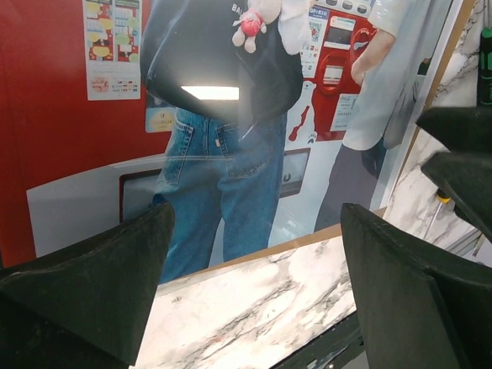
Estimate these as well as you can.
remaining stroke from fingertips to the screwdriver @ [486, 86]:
18.6 cm.
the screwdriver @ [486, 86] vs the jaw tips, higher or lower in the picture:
Higher.
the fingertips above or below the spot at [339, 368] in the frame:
Above.
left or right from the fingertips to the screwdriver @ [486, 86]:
Right.
